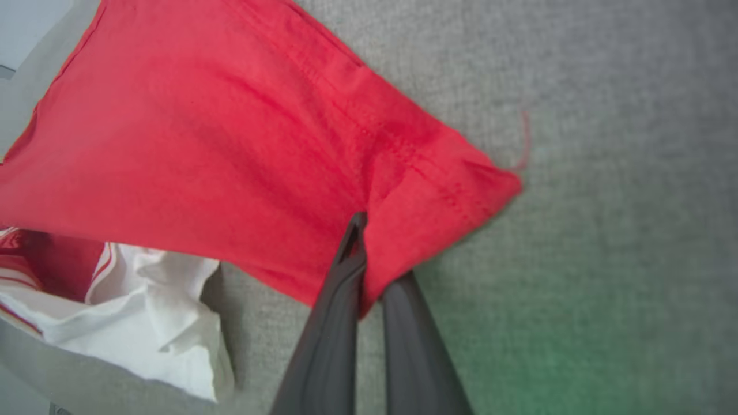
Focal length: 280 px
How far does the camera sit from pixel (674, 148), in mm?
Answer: 64 millimeters or so.
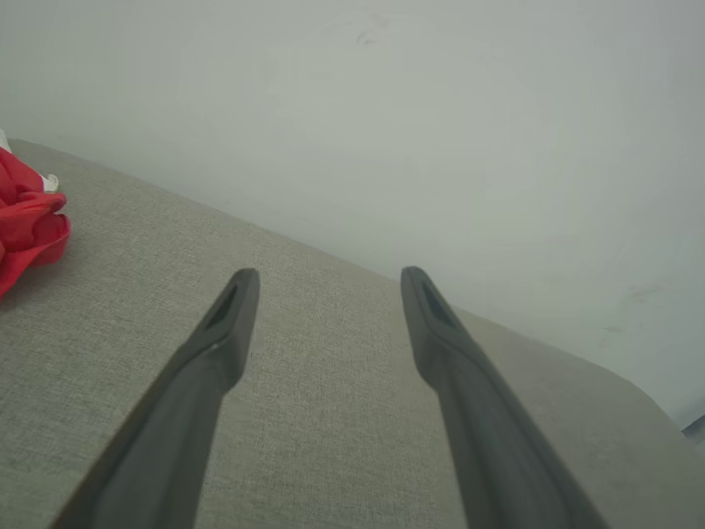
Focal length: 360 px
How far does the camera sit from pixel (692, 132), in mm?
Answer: 576 millimeters or so.
